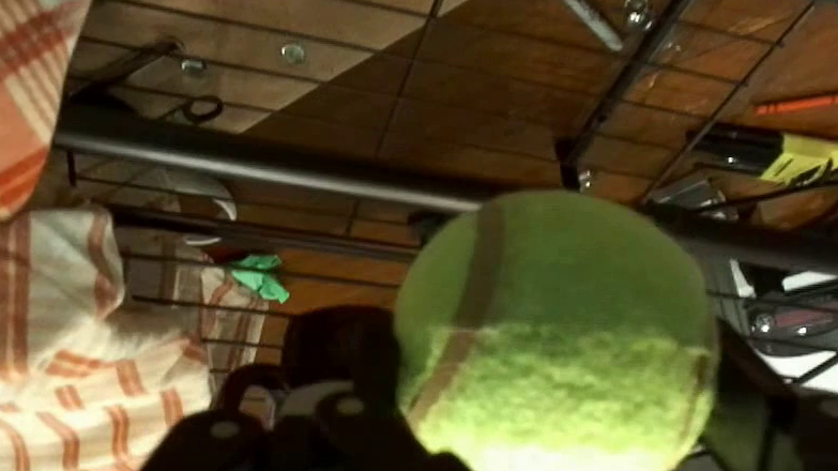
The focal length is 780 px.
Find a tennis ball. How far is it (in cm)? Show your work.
Location: (552, 310)
Opposite edges: (423, 251), (692, 445)
Apparent span = sqrt((692 - 423)^2 + (445 - 251)^2) = 332 px
True span ≈ 5.9 cm
Distance = focal length * true span / apparent span = 780 * 5.9 / 332 = 13.9 cm
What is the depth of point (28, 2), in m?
0.205
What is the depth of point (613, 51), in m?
0.607
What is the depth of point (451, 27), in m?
0.582
